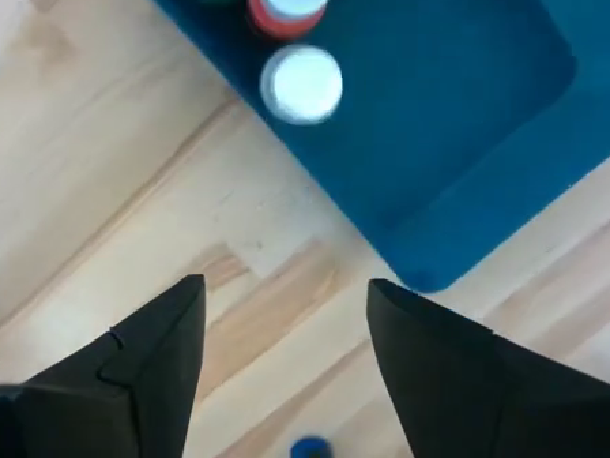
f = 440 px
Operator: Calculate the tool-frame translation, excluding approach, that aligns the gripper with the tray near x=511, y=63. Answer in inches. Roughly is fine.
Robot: 6 in right, 2 in up
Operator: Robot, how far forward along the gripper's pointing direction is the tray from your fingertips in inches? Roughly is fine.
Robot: 8 in
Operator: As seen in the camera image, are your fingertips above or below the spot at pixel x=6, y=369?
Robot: above
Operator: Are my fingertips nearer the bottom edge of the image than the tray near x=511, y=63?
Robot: yes
